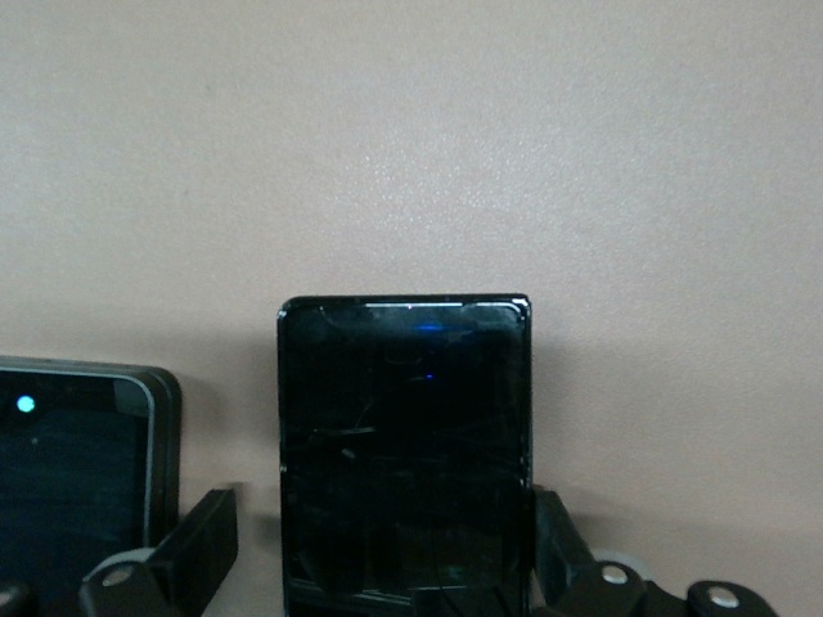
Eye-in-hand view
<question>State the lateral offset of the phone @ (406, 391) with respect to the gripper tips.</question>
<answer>right 0.8 centimeters</answer>
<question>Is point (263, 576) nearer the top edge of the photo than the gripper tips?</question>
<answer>no</answer>
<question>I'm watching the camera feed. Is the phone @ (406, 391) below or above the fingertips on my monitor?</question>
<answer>above</answer>
